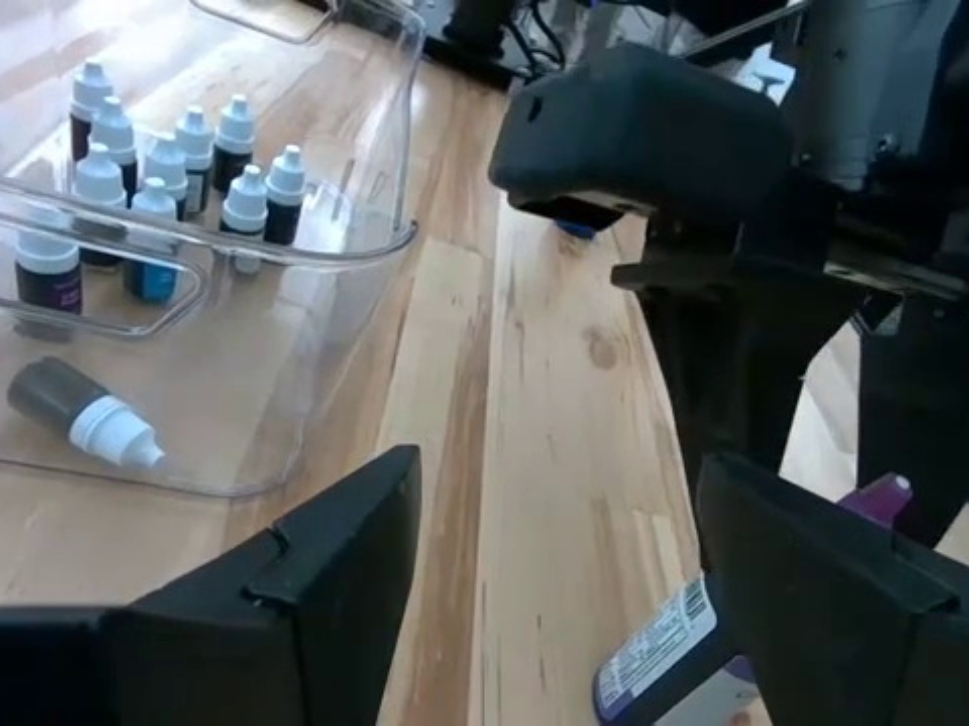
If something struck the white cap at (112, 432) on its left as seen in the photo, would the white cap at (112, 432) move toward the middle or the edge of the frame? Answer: the middle
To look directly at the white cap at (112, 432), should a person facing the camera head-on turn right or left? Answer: right
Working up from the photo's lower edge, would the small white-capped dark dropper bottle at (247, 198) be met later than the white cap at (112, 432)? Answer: yes
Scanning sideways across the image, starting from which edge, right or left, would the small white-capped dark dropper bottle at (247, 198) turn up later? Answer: right
